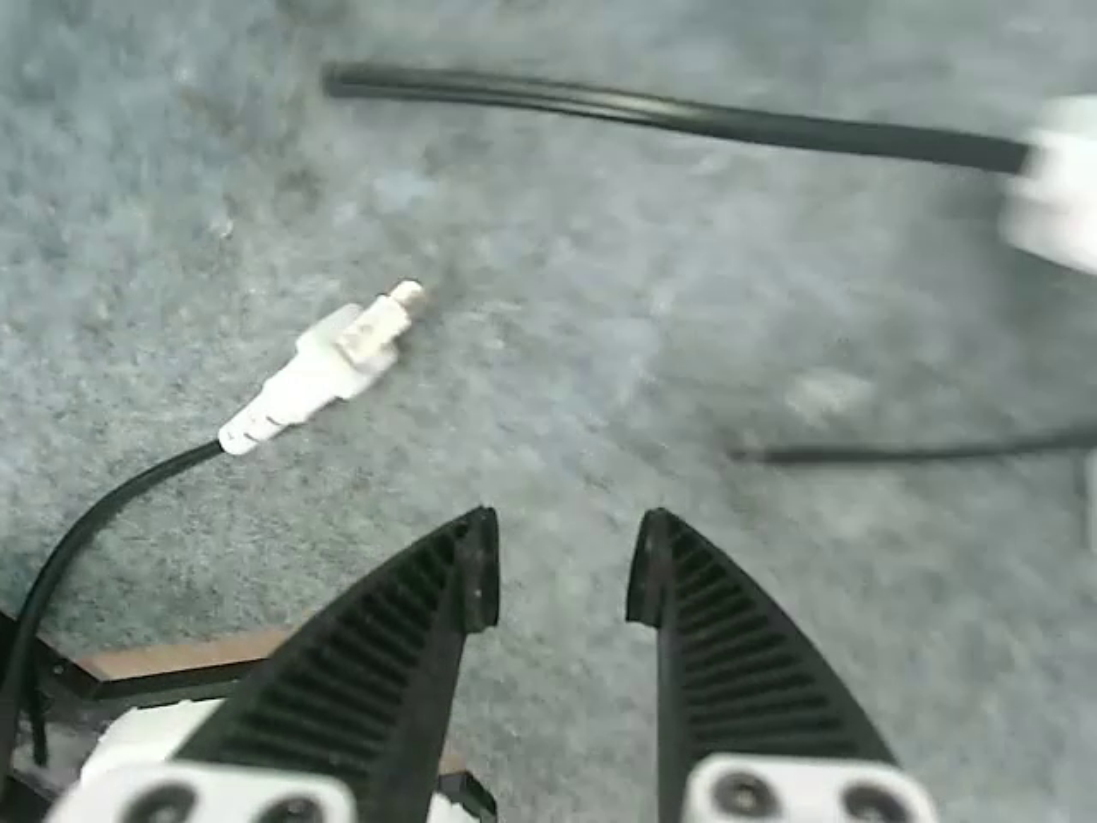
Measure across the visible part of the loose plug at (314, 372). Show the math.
Physical span ≈ 5.2 cm
Edge pixels: (218, 432), (419, 307)
Apparent span = √((419 − 218)² + (432 − 307)²) = 237 px
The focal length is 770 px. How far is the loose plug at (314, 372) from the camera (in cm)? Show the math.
Distance from the camera = focal length × physical span / apparent span = 770 × 5.2 / 237 = 16.9 cm
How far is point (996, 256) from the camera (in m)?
0.161
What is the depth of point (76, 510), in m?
0.175
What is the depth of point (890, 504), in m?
0.181
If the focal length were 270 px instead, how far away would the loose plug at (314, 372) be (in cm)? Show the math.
Distance from the camera = focal length × physical span / apparent span = 270 × 5.2 / 237 = 5.9 cm
